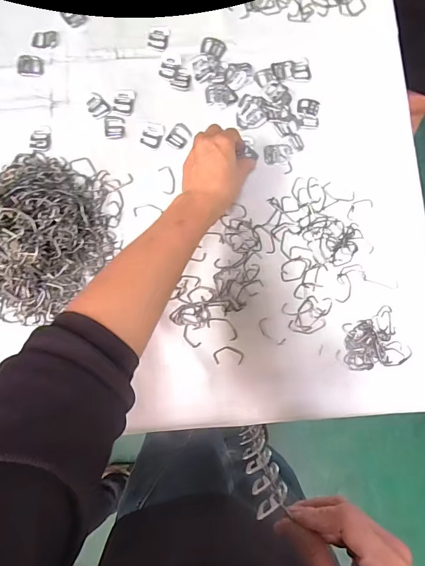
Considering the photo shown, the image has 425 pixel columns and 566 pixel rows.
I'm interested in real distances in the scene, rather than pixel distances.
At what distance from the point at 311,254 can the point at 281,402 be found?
184mm

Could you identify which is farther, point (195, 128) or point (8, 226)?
point (195, 128)

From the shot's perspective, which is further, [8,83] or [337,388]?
[8,83]

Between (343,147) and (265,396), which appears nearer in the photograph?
(265,396)

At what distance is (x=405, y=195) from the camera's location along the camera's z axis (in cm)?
46.9

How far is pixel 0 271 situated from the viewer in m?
0.418

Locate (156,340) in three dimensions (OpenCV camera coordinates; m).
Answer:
(-0.067, 0.069, 0.434)

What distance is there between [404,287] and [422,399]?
0.134 m

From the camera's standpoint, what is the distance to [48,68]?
0.489 meters

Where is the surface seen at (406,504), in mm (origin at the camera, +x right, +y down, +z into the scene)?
(622, 710, 1166)

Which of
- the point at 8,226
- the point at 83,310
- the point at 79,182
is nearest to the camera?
the point at 83,310

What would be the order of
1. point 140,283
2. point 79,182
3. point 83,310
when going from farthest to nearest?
point 79,182 > point 140,283 > point 83,310

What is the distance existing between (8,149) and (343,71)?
45.7cm

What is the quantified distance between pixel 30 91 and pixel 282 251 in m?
0.396

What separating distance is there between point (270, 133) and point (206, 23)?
7.14 inches

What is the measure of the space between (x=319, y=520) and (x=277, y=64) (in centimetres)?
50.9

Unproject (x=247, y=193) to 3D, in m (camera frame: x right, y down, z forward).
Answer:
(0.045, -0.115, 0.463)

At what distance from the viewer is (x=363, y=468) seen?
112.5cm

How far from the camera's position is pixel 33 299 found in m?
0.427

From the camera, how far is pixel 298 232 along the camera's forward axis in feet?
1.507

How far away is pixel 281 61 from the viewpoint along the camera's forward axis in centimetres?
48.0

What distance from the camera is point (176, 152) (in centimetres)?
47.2

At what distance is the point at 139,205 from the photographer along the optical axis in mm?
461
